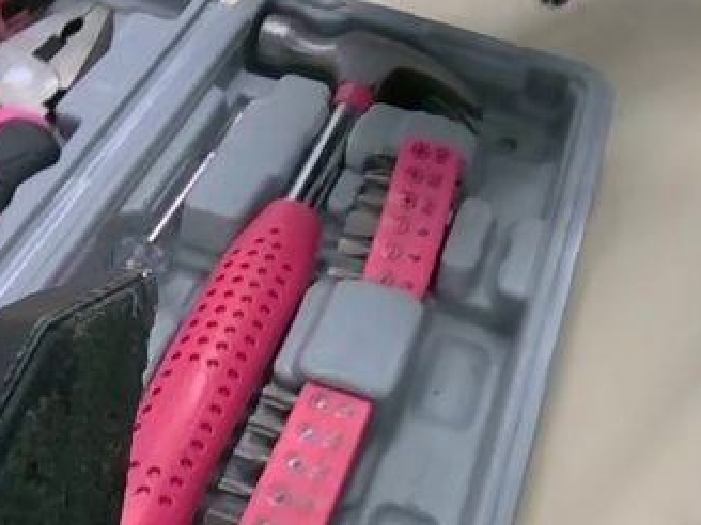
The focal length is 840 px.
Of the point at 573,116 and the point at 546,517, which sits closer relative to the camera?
the point at 546,517

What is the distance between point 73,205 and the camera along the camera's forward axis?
0.207 metres

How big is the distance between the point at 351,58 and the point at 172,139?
0.062m

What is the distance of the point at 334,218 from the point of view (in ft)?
0.766

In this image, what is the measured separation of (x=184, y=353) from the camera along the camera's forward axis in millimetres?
185

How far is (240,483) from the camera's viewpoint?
17.1 cm

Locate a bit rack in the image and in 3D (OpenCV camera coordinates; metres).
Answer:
(291,485), at (-0.012, 0.045, 0.167)

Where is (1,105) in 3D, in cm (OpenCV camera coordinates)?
(-9.2, -4.1, 23.2)

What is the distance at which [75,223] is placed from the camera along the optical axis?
0.664 feet

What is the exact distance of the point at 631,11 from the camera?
35.6cm

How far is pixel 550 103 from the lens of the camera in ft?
0.851

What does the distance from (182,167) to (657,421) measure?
0.465 feet

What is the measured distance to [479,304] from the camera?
0.209 metres

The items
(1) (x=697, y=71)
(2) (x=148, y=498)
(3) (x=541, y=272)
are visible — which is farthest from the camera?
(1) (x=697, y=71)

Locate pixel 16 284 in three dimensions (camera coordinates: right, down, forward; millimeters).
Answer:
(-73, 5, 189)

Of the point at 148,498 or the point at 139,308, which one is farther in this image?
the point at 148,498
